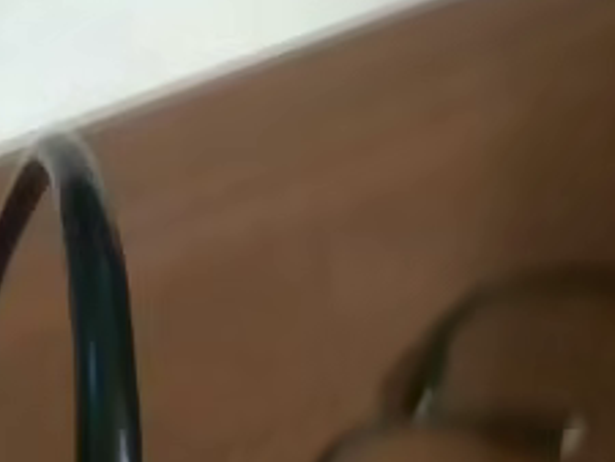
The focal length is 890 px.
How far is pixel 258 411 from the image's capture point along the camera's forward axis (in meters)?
0.484

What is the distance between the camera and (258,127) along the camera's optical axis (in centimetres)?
63.0

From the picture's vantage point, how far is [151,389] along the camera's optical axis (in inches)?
19.06

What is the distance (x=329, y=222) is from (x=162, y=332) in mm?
134

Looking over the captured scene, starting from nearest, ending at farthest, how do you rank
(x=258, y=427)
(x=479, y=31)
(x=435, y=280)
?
1. (x=258, y=427)
2. (x=435, y=280)
3. (x=479, y=31)

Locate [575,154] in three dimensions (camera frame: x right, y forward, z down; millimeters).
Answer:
(174, 640, -51)

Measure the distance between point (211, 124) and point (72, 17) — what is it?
0.418 feet

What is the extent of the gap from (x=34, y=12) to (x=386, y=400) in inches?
12.24

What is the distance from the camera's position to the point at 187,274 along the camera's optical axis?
0.538 meters

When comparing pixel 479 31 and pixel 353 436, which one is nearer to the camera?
pixel 353 436

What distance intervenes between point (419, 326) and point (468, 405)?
0.054 m

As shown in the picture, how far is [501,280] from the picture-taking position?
0.561 meters

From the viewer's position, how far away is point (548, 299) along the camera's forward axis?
555mm

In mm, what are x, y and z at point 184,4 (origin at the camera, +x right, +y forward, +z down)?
(-84, 598, -154)

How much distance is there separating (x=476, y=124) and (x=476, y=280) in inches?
5.52

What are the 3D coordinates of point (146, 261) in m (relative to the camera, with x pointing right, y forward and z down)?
(-0.101, 0.543, 0.019)

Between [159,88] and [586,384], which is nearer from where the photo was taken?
[586,384]

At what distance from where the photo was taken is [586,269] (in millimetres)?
574

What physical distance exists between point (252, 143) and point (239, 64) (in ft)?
0.275

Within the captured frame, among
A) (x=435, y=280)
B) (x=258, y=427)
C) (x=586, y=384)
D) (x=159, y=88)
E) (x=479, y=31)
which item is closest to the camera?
(x=258, y=427)

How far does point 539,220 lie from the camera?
59.6 cm

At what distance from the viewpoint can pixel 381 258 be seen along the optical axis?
1.845 feet

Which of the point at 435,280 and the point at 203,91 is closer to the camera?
the point at 435,280
